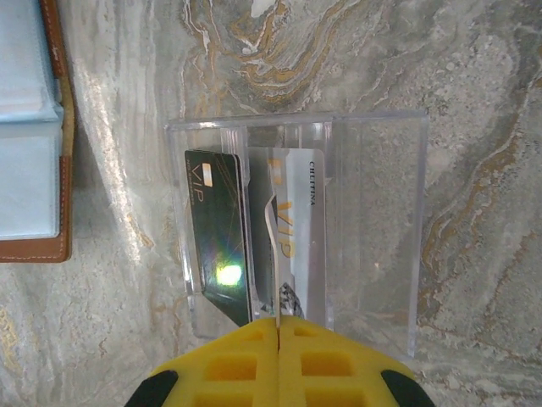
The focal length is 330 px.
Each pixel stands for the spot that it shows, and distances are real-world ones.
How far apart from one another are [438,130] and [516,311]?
0.402 ft

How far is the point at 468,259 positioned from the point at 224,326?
15.3 cm

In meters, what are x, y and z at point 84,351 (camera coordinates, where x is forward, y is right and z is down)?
(0.223, -0.128, 0.100)

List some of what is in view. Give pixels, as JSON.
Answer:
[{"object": "clear tray", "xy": [377, 220]}, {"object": "credit cards", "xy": [301, 230]}]

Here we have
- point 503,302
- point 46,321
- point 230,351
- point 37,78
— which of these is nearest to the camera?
point 230,351

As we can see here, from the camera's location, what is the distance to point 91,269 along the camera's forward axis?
207 millimetres

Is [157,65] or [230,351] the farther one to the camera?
[157,65]

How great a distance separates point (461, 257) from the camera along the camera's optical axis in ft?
0.630

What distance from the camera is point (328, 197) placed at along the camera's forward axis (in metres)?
0.188

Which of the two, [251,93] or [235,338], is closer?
[235,338]

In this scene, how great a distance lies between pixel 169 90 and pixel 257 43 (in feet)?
0.172

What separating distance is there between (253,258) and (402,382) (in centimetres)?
8.4

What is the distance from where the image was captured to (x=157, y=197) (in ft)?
0.633

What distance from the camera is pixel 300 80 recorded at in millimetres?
173

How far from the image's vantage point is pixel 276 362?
0.212ft

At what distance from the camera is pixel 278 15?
0.166 meters

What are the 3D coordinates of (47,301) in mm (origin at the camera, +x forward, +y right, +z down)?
(215, -148, 64)

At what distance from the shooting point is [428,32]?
0.164 meters
